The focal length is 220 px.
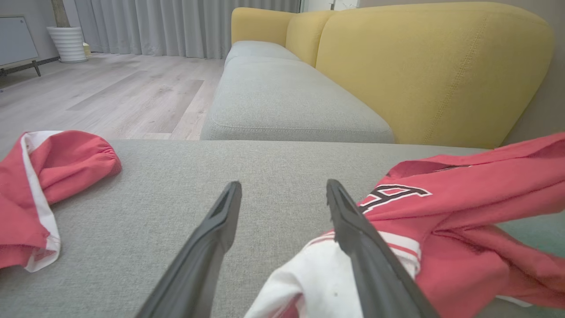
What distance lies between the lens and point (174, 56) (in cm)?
318.2

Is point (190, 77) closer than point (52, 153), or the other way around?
point (52, 153)

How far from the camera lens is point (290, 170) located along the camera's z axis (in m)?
0.32

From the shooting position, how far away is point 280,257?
19.8 cm

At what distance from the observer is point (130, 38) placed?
9.832 feet

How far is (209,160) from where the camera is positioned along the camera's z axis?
331mm

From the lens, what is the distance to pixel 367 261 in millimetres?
68

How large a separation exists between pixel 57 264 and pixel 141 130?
3.930 ft

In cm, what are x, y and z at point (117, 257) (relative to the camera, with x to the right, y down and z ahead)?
(-14.6, 7.8, 18.5)

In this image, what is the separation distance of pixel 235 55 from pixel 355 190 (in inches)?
60.53

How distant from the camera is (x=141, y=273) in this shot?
0.18 meters

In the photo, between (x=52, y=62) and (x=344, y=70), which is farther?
(x=52, y=62)

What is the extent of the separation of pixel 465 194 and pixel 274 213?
179mm

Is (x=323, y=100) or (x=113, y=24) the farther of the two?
(x=113, y=24)

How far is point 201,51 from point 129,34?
0.99 m

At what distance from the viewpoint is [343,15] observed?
3.788 feet

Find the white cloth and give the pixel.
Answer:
(309, 274)

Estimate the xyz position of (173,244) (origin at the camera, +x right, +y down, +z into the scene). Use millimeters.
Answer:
(-103, 71, 201)
